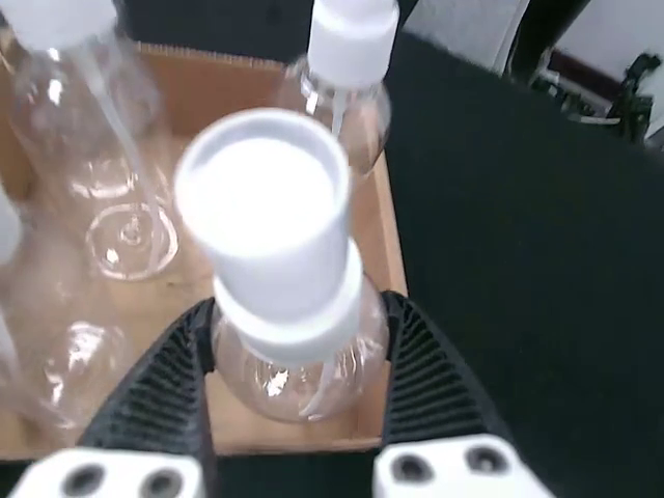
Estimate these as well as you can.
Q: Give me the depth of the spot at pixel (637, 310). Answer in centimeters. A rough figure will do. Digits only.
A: 24
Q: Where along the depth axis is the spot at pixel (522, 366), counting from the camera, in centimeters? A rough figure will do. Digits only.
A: 21
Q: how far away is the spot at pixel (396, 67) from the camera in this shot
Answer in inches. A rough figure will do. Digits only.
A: 12
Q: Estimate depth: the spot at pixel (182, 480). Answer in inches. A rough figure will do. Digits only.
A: 3
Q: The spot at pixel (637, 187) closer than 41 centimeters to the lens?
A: Yes.
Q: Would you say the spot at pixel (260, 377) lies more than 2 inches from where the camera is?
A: Yes.
